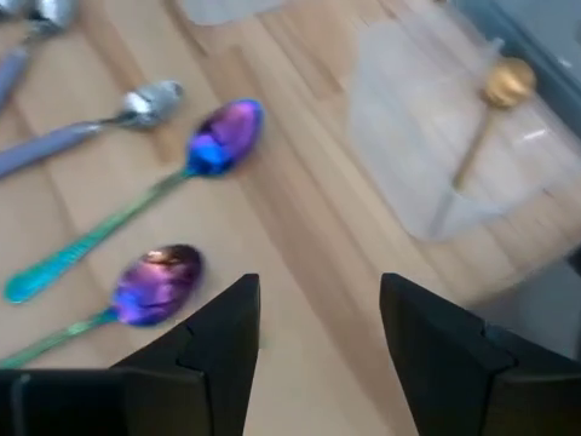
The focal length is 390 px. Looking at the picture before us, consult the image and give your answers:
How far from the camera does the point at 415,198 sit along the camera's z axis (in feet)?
0.96

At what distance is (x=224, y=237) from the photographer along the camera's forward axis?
27.1 centimetres

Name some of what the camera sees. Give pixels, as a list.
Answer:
- clear bin (473, 133)

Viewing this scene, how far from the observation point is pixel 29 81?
30.1 cm

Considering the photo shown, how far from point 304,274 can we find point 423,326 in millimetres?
186

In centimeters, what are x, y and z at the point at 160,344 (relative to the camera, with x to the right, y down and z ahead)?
(-2.2, 2.1, 6.5)

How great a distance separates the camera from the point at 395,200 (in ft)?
0.96

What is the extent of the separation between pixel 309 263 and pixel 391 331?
6.79 inches

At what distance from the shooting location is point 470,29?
1.203ft

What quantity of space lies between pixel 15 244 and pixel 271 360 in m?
0.18

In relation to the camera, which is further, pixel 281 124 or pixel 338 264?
pixel 281 124

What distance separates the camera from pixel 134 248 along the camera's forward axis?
262 mm

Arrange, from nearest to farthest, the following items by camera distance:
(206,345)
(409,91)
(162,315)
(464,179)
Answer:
1. (206,345)
2. (162,315)
3. (464,179)
4. (409,91)

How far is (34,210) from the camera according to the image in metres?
0.27

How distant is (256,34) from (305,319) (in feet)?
0.80

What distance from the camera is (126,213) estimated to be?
270 millimetres

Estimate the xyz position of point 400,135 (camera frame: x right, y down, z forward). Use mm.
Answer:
(88, -66, 316)

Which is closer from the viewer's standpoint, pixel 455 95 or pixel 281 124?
pixel 281 124
